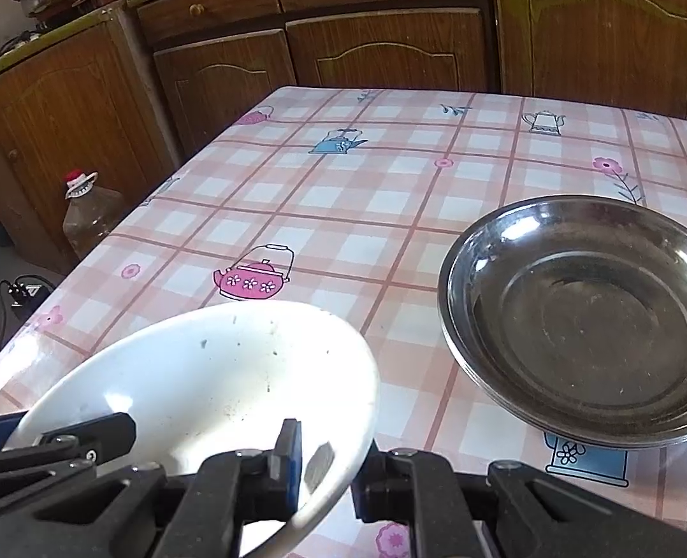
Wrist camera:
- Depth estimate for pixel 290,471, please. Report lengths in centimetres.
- 9.8 cm
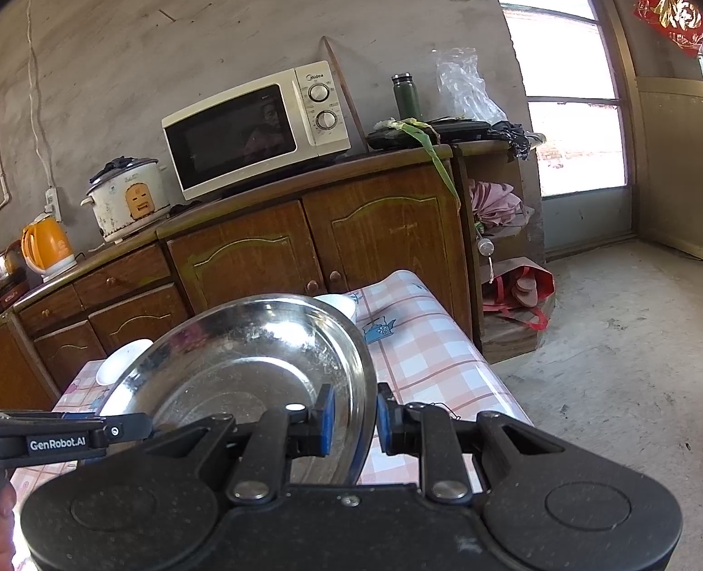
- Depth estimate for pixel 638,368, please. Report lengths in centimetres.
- 77.9 cm
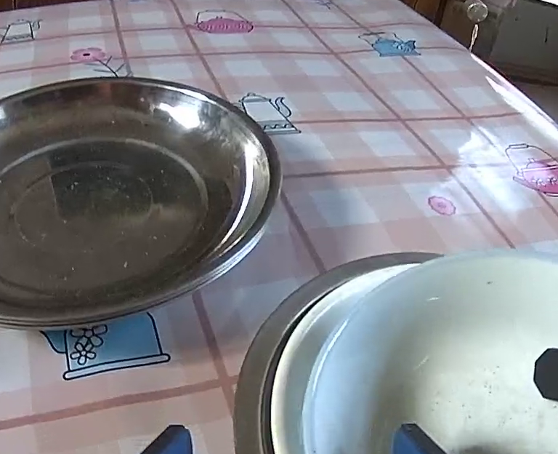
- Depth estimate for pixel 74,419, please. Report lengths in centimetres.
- 19.9 cm
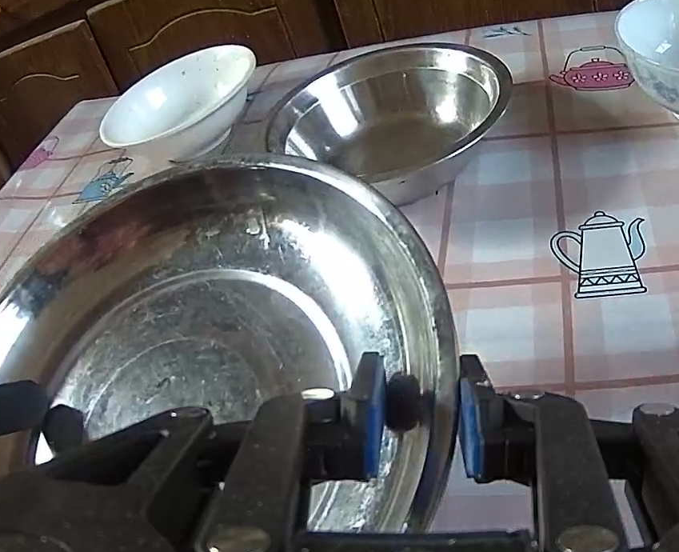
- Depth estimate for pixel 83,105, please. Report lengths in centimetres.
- 71.5 cm
